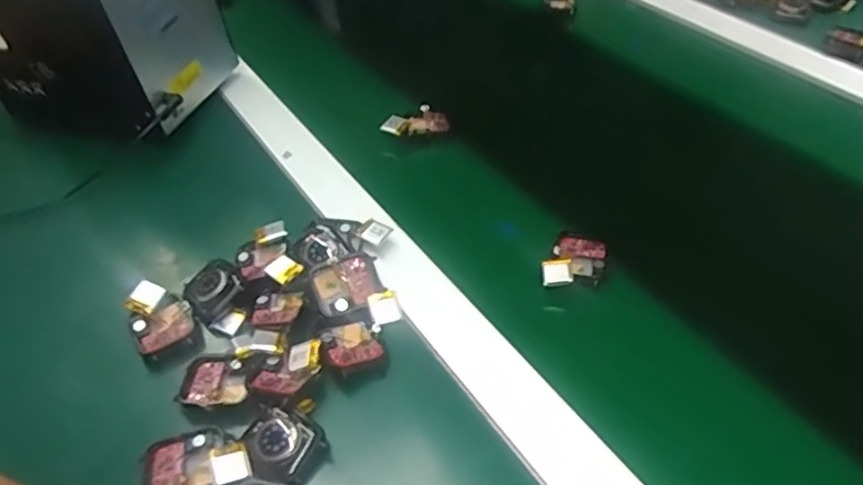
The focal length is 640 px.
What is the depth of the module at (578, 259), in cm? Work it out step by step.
Edges: (541, 264), (606, 264)
Physical size ≈ 4.3 cm
Size in pixels = 606 − 541 = 65 px
Distance = focal length × physical size ÷ size in pixels = 640 × 4.3 ÷ 65 = 42.3 cm
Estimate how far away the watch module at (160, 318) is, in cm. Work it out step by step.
Edges: (141, 280), (173, 344)
Physical size ≈ 4.6 cm
Size in pixels = √((173 − 141)² + (344 − 280)²) = 72 px
Distance = focal length × physical size ÷ size in pixels = 640 × 4.6 ÷ 72 = 40.9 cm
